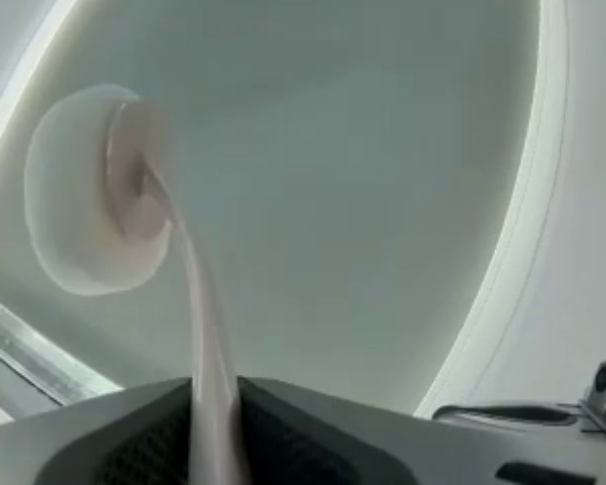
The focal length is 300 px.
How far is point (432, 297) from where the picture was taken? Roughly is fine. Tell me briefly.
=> 429 mm, roughly.
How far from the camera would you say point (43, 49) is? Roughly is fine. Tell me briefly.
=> About 338 mm.
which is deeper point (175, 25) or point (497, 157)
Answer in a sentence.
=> It would be point (497, 157).
